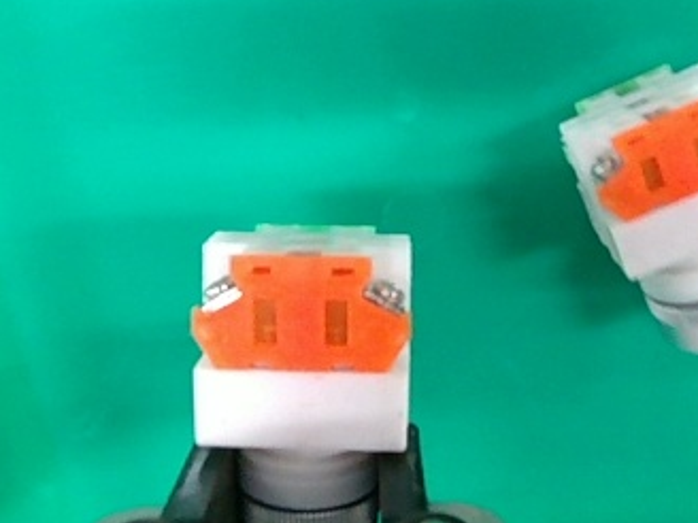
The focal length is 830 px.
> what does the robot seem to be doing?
Gripping or picking up a part
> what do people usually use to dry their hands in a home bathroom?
A hand towel
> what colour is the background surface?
Green
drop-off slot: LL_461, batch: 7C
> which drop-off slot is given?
LL_461
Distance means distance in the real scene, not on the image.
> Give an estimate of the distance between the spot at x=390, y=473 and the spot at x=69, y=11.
12.4 centimetres
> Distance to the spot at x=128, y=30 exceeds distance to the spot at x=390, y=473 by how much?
4.3 centimetres
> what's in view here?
Two white block-like parts with orange pieces on their fronts and grey round bases, plus dark gripper fingers, over a green surface.
